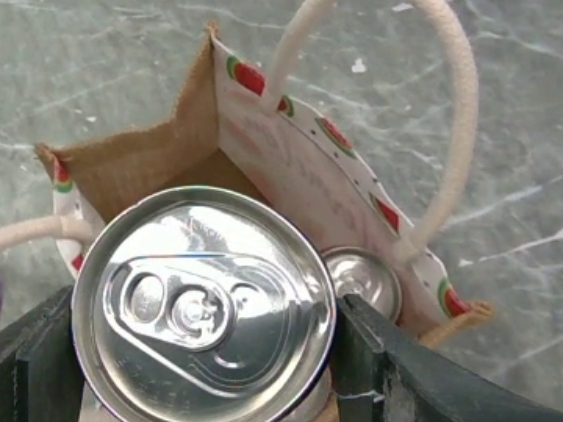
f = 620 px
Query: I need to know: is the spot at pixel (197, 21) over 30 cm from the camera?
Result: Yes
Query: I need to know: is the spot at pixel (530, 219) over 20 cm from the camera?
Result: Yes
Query: I need to know: is the spot at pixel (5, 332) over 5.1 cm from the camera?
Result: Yes
Query: I need to know: is the spot at pixel (321, 325) over 30 cm from the camera?
Result: No
Query: I need to know: is the spot at pixel (559, 94) over 28 cm from the camera?
Result: Yes
Query: I need to know: is the spot at pixel (379, 339) over 16 cm from the camera?
Result: No
Query: From the camera's point of view, is the spot at pixel (346, 116) more than 20 cm away?
Result: Yes
